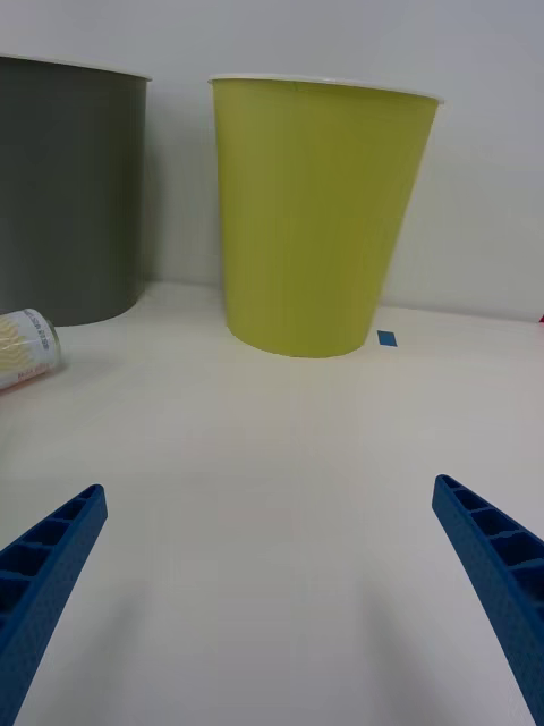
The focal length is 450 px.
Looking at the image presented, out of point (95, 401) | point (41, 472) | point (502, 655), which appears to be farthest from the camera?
point (95, 401)

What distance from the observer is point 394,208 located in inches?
14.80

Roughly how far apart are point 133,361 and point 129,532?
19.3cm

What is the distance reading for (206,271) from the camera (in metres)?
0.584

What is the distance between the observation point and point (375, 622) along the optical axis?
20.8 centimetres

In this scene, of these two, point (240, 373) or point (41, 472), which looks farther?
point (240, 373)

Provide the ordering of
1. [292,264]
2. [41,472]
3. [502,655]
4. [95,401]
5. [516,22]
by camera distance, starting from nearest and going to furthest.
[502,655]
[41,472]
[95,401]
[292,264]
[516,22]

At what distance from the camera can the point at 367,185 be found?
34.8cm

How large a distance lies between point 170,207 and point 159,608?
1.520 ft

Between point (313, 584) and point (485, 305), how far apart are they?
483mm

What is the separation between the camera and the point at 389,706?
17.8 cm

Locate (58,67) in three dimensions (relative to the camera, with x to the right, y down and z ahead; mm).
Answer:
(-160, -224, 332)

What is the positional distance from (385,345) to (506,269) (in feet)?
0.707

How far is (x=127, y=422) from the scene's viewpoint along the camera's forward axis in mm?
323

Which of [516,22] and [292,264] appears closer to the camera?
[292,264]

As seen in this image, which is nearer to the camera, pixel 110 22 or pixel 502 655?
pixel 502 655

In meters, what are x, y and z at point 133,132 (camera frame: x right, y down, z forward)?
(-0.128, -0.216, 0.411)

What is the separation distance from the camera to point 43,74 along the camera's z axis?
1.087 ft

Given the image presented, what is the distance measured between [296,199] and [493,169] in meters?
0.291

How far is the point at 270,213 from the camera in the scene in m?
0.366

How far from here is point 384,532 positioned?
0.254m

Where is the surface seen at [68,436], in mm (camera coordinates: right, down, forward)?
(-139, 50, 304)

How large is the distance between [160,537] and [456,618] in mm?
154
